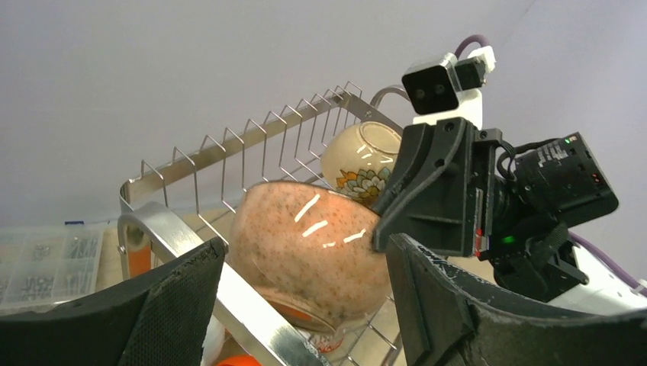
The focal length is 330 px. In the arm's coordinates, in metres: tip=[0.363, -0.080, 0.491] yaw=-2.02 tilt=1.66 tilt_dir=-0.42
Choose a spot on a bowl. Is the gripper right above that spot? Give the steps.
Bowl: at (302, 255)
Going straight down, the gripper lands at: (279, 307)
Gap right in the picture ≈ 0.005 m
Gap up in the picture ≈ 0.019 m
Picture right, in the arm's axes = (cos(yaw), sin(yaw)) = (cos(-2.02), sin(-2.02)) = (-0.434, -0.901)
Picture up, in the arm's axes = (-sin(yaw), cos(yaw)) = (0.901, -0.434)
Move = gap right · picture right + gap up · picture up = 0.005 · (-0.434, -0.901) + 0.019 · (0.901, -0.434) = (0.015, -0.013) m
Goal = tip + move = (0.363, -0.080) + (0.015, -0.013) = (0.378, -0.093) m
Length of the move = √(0.015² + (-0.013)²) = 0.01985 m
Lined up (within 0.02 m)? 0.01985 < 0.02, so yes
